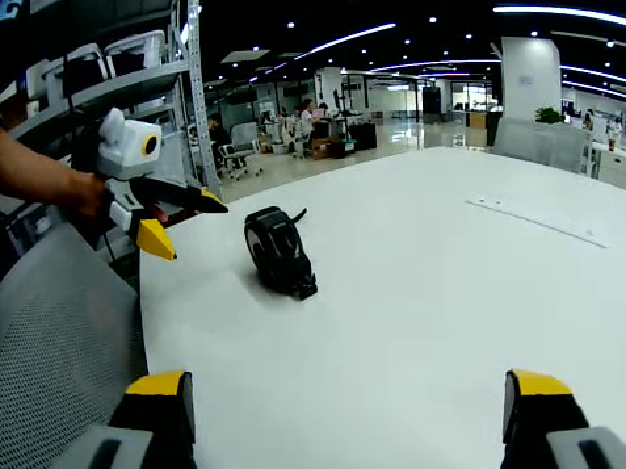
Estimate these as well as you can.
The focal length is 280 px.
From where this photo was taken, how far away is the surface at (449, 226)? Answer in a sentence.
Answer: I'd estimate 402 mm.
Out of the surface at (267, 330) and the surface at (406, 108), which is closer in? Tell me briefly.
Answer: Looks like the surface at (267, 330).
Tell me the distance between the camera and the surface at (202, 167). Tell me briefly.
Answer: About 1069 mm.
From where this photo was taken, how far away is the surface at (190, 318)? Answer in a sentence.
Answer: It's roughly 295 mm from the lens.
what is the distance from camera to the surface at (542, 145) minus the distance to the surface at (340, 340)
Tell me briefly.
Answer: Around 663 mm deeper.
Taking depth into account, what's the distance between the surface at (202, 167) and the surface at (542, 145)? Answer in a sentence.
Answer: My estimate is 1507 mm.
